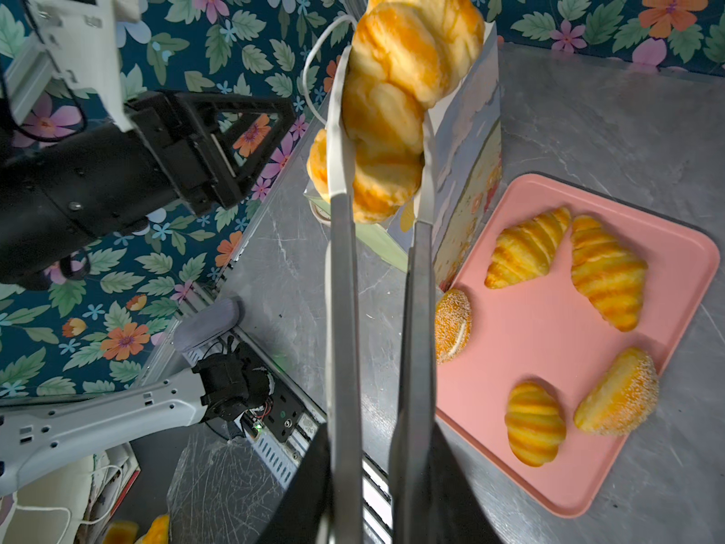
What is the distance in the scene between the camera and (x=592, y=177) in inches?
17.51

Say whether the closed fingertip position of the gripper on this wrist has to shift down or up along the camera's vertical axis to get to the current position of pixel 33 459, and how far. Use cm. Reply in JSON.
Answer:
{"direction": "down", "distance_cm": 12.7}

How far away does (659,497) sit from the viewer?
0.344m

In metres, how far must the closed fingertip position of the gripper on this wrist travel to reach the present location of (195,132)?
0.211

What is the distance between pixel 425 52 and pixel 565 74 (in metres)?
0.541

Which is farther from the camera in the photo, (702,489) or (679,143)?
(679,143)

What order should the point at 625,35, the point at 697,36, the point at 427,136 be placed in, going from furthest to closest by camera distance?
1. the point at 625,35
2. the point at 697,36
3. the point at 427,136

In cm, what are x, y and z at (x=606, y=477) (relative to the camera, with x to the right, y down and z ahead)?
(30.0, 23.6, 36.7)

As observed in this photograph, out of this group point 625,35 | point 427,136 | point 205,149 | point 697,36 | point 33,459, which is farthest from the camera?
point 625,35

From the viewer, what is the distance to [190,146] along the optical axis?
0.201 m

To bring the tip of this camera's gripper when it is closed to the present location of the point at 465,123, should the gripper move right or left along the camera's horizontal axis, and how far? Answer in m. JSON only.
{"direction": "right", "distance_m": 0.102}

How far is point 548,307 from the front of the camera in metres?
0.429

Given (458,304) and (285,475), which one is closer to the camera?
(458,304)

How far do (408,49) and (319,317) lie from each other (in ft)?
1.654

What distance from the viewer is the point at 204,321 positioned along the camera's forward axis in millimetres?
661

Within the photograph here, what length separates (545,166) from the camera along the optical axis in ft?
1.564

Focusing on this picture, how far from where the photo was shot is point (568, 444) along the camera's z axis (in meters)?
0.387

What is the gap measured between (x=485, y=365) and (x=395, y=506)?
1.400 ft

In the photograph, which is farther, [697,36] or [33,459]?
[697,36]

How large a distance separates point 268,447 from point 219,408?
0.143m

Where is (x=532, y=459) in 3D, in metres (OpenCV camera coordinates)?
(0.210, 0.217, 0.375)

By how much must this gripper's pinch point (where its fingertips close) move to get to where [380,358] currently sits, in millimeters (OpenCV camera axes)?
(30, 89, 426)

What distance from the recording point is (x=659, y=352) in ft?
1.204

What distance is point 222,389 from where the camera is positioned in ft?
1.578

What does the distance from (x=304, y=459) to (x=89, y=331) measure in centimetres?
77.1

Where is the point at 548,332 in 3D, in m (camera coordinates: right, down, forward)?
(0.264, 0.080, 0.423)

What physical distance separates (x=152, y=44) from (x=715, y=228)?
0.863 metres
